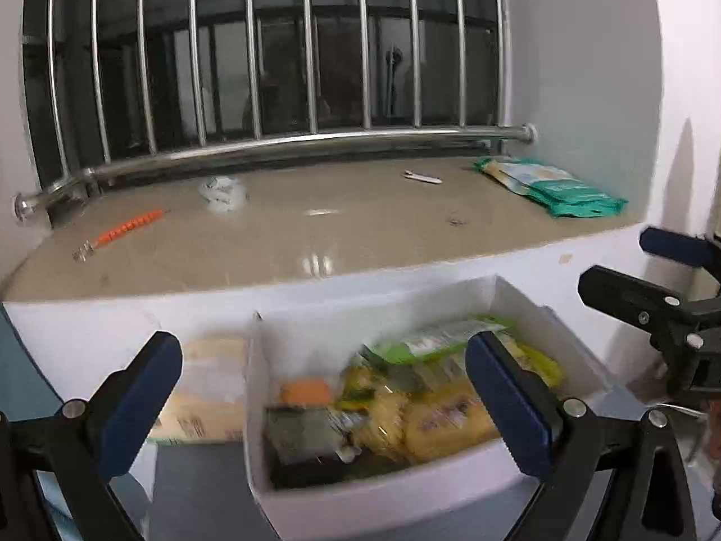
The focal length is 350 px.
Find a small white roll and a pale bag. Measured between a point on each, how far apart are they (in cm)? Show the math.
Small white roll: pixel (221, 193), depth ≈ 60.3 cm
Pale bag: pixel (209, 390), depth ≈ 27.7 cm
Difference in the image plane ≈ 22.9 cm
Depth difference = 60.3 - 27.7 = 32.6 cm
Total distance = sqrt(difference in the image plane^2 + depth difference^2) = sqrt(22.9^2 + 32.6^2) = 39.8 cm
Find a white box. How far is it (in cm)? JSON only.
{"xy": [378, 508], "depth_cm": 18.4}
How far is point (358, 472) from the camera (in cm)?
21.6
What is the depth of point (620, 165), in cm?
53.0
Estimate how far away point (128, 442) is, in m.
0.067
